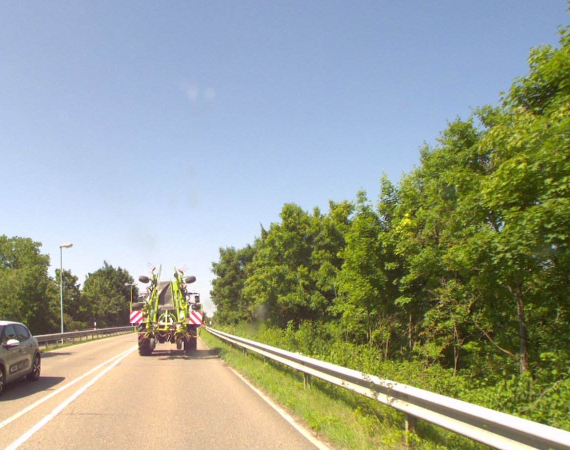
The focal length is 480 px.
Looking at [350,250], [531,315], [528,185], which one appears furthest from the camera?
[350,250]

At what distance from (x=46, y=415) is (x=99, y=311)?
2525 inches

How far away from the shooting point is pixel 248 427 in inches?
245

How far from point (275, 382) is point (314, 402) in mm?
2194

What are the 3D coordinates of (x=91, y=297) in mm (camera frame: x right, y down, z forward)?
(-28409, 10161, 66863)

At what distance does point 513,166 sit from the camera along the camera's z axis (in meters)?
8.52

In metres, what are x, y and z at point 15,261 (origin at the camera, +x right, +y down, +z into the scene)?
(-43.22, 5.10, 71.02)

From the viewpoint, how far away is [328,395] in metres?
8.34

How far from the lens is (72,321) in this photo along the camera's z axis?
58207 millimetres

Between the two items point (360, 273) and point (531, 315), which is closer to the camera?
point (531, 315)

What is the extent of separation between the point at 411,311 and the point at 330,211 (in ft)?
29.5

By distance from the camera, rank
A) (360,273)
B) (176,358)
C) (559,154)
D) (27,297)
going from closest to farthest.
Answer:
1. (559,154)
2. (176,358)
3. (360,273)
4. (27,297)

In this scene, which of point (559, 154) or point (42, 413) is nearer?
point (42, 413)

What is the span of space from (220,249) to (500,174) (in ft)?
115

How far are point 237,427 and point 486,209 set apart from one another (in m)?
5.87

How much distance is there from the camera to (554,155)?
7.54m

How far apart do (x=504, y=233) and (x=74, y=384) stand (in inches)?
344

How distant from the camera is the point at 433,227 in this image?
15.7m

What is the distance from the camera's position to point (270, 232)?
34448mm

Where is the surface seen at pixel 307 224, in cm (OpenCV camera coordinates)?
(100, 6, 2902)

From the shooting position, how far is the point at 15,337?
9206mm

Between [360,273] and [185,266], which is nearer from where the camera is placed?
[185,266]

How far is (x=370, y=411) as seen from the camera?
6.43 m
